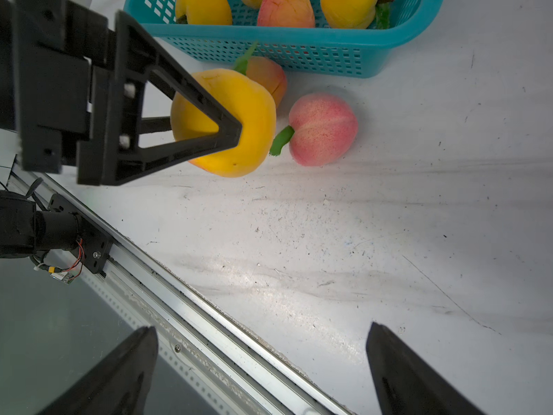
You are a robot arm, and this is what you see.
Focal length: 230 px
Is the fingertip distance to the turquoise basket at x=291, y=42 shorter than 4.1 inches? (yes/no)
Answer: No
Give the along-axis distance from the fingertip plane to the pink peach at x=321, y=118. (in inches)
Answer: Around 7.1 inches
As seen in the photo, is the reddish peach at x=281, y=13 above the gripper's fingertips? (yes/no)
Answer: Yes
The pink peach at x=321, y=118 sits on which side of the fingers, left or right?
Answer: Right
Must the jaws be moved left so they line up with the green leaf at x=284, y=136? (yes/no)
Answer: No
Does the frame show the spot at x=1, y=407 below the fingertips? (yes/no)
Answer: Yes
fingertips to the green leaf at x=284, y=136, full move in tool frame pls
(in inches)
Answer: Right by 0.9 inches, up by 1.6 inches, forward by 7.4 inches
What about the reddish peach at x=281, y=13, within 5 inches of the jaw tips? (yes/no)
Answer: No
